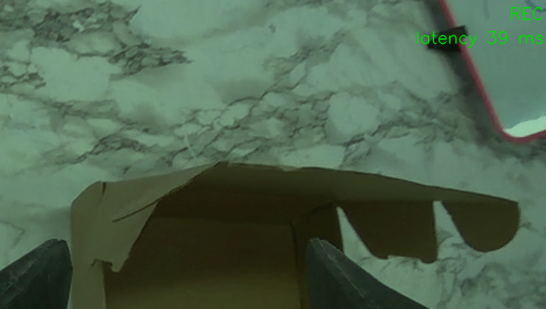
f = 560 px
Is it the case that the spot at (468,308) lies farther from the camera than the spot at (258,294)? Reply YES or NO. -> YES
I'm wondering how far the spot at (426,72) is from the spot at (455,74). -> About 5.3 cm, straight-line.
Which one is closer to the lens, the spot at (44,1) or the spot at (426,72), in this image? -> Looks like the spot at (44,1).
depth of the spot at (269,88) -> Somewhere near 49.3 cm.
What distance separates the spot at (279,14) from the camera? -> That's 53.3 cm.
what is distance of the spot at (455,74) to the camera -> The camera is 67.4 cm from the spot at (455,74).
